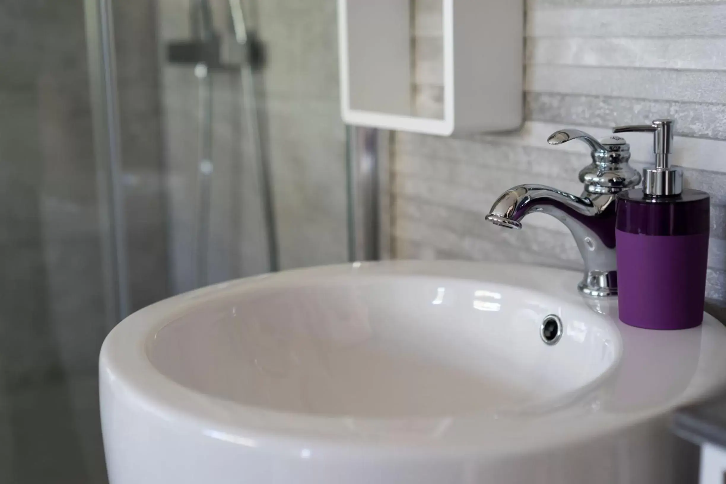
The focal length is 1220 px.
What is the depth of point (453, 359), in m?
1.18
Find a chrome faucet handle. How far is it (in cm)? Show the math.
Pixel: (603, 162)
Edges: (560, 129), (634, 185)
Apparent size = sqrt((634 - 560)^2 + (185 - 129)^2) = 93 px
Real size: about 8.5 cm
Depth = focal length * real size / apparent size = 1220 * 8.5 / 93 = 111.5 cm
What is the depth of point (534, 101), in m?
1.29
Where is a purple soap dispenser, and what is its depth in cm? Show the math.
Pixel: (662, 244)
Edges: (660, 120), (662, 329)
Apparent size = sqrt((662 - 660)^2 + (329 - 120)^2) = 209 px
Real size: about 17.5 cm
Depth = focal length * real size / apparent size = 1220 * 17.5 / 209 = 102.2 cm
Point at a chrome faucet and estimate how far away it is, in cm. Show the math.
Pixel: (581, 207)
Edges: (578, 129), (582, 293)
Apparent size = sqrt((582 - 578)^2 + (293 - 129)^2) = 164 px
Real size: about 15.0 cm
Depth = focal length * real size / apparent size = 1220 * 15.0 / 164 = 111.6 cm
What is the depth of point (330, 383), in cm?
116.7
